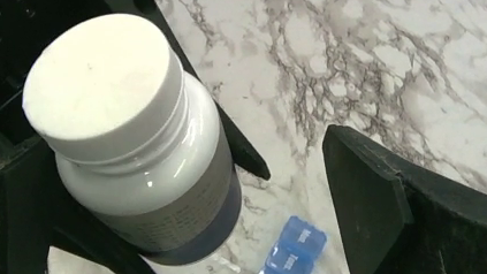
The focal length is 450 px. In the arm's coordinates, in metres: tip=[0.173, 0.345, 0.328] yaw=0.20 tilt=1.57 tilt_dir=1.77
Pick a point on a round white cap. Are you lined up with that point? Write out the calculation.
Round white cap: pixel (104, 85)
Going straight down, the gripper lands at: (196, 134)
Gap right in the image ≈ -0.023 m
Gap up in the image ≈ -0.014 m, after correcting for the viewing angle (in raw pixels, the point is above the landing spot)
Image right, in the arm's axes = (cos(yaw), sin(yaw)) = (cos(0.20), sin(0.20)) = (0.980, 0.199)
Image up, in the arm's axes = (-sin(yaw), cos(yaw)) = (-0.199, 0.980)
Move = gap right × image right + gap up × image up = -0.023 × (0.980, 0.199) + (-0.014) × (-0.199, 0.980) = (-0.020, -0.018) m
New position = tip + move = (0.173, 0.345) + (-0.020, -0.018) = (0.153, 0.327) m
Distance to move = √((-0.020)² + (-0.018)²) = 0.027 m
Lined up (within 0.02 m)? 0.027 ≥ 0.02, so no
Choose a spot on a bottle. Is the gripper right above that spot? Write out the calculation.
Bottle: pixel (131, 128)
Going straight down, the gripper lands at: (196, 134)
Gap right in the image ≈ -0.015 m
Gap up in the image ≈ -0.024 m
Image right, in the arm's axes = (cos(yaw), sin(yaw)) = (cos(0.20), sin(0.20)) = (0.980, 0.199)
Image up, in the arm's axes = (-sin(yaw), cos(yaw)) = (-0.199, 0.980)
Move = gap right × image right + gap up × image up = -0.015 × (0.980, 0.199) + (-0.024) × (-0.199, 0.980) = (-0.010, -0.027) m
New position = tip + move = (0.173, 0.345) + (-0.010, -0.027) = (0.163, 0.318) m
Distance to move = √((-0.010)² + (-0.027)²) = 0.029 m
Lined up (within 0.02 m)? 0.029 ≥ 0.02, so no
